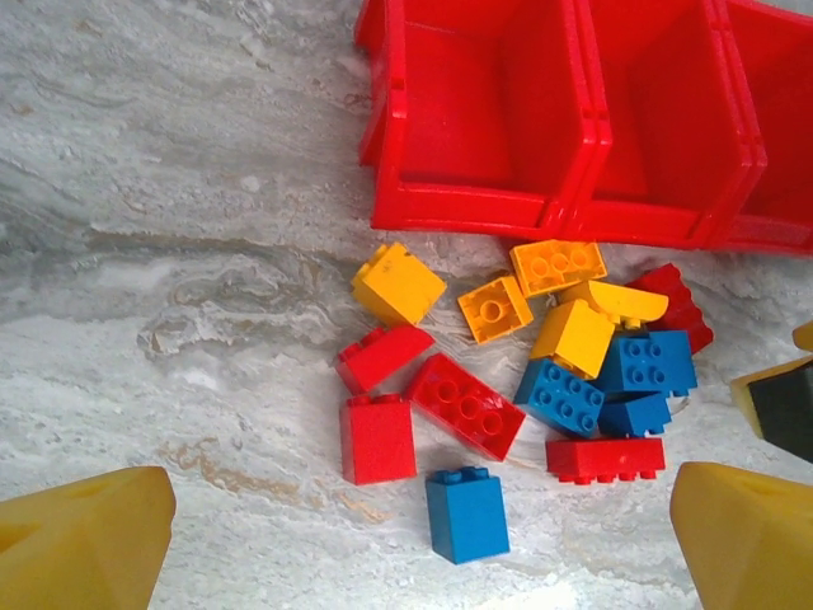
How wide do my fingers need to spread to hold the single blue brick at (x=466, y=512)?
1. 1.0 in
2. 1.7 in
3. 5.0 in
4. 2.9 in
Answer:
2
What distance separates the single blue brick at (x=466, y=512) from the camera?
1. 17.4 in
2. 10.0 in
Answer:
2
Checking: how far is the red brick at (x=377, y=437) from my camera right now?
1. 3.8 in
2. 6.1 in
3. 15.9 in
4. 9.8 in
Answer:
4
